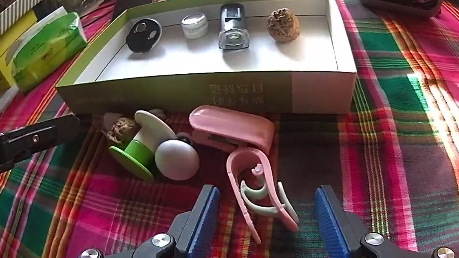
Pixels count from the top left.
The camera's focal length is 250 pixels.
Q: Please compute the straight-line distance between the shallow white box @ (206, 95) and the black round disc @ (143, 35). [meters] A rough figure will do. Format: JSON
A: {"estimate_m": 0.14}
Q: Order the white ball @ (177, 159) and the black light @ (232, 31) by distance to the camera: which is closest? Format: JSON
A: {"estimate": "white ball"}
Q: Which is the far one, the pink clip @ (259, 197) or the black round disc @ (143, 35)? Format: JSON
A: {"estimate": "black round disc"}
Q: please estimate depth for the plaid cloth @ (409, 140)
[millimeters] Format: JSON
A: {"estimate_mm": 142}
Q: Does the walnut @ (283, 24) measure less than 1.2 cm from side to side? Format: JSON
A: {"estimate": false}
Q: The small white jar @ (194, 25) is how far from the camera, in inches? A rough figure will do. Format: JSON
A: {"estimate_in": 9}
